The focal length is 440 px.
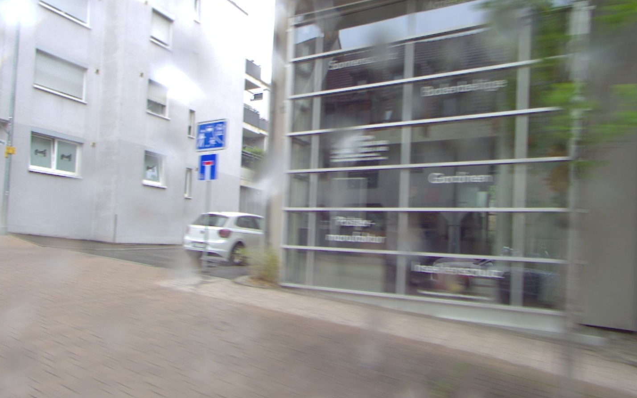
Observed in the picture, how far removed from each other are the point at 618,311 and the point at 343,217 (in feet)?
15.4

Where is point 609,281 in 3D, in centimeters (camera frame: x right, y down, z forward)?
(444, 123, 689)

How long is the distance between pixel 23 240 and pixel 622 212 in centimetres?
1476

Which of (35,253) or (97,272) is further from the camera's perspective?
(35,253)

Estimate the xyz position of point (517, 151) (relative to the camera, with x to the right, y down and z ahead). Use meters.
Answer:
(3.16, -0.72, 7.26)

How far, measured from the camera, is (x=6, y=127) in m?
13.9

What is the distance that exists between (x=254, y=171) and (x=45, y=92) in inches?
484

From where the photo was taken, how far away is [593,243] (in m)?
7.04

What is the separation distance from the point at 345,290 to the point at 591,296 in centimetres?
387

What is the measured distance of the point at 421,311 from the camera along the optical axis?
7274 mm

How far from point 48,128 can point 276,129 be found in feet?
32.2

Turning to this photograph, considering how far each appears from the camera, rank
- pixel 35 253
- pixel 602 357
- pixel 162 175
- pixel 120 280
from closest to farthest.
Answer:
pixel 602 357 → pixel 120 280 → pixel 35 253 → pixel 162 175

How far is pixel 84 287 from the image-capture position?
7.01 meters

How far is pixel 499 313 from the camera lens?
678 centimetres

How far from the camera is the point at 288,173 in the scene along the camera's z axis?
28.6 feet

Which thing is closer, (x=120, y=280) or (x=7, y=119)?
(x=120, y=280)

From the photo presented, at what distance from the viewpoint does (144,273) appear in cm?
902

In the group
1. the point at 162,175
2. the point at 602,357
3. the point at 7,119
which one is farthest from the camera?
the point at 162,175

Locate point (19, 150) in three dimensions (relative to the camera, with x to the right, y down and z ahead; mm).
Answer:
(-9809, -1519, 14118)

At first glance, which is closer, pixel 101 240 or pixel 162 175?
pixel 101 240

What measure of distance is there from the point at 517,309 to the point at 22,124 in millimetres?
15358

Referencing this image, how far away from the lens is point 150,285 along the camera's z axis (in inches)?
303

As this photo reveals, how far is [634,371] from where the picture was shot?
17.3ft
